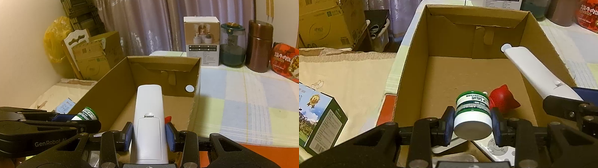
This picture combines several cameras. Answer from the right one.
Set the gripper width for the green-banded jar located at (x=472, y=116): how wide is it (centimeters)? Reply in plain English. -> The green-banded jar located at (x=472, y=116) has a width of 2.7 centimeters.
